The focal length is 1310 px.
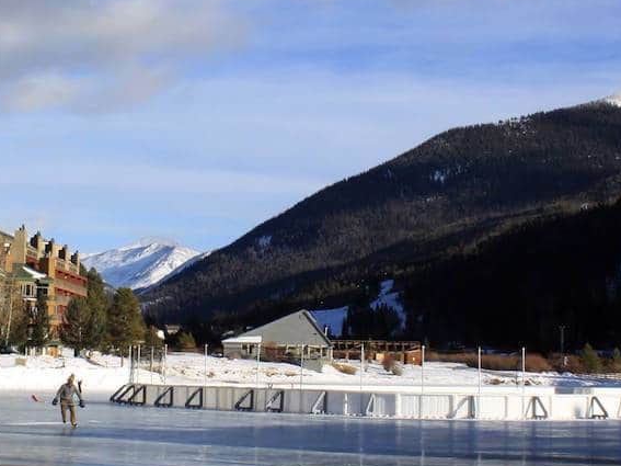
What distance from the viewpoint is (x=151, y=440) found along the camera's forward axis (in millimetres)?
33517

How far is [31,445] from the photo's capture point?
30.3 meters

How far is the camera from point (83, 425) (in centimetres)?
3837

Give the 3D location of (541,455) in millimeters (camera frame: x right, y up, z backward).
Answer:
(5483, -5329, -32444)

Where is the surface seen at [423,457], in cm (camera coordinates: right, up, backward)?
(251, -509, -3038)

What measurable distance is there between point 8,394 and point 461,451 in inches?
1253

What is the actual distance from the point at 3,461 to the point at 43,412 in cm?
1848

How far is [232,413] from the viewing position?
1887 inches

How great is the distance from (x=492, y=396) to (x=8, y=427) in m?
20.2

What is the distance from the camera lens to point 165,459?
2811 centimetres

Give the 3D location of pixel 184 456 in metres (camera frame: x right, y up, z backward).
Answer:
(-2.80, -4.95, -29.07)

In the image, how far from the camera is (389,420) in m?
46.2

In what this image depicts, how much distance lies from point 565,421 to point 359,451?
20056 mm

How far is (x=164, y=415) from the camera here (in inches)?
1796

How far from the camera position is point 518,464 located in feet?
97.1

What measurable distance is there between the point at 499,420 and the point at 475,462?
18850 millimetres

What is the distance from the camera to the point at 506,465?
2915cm
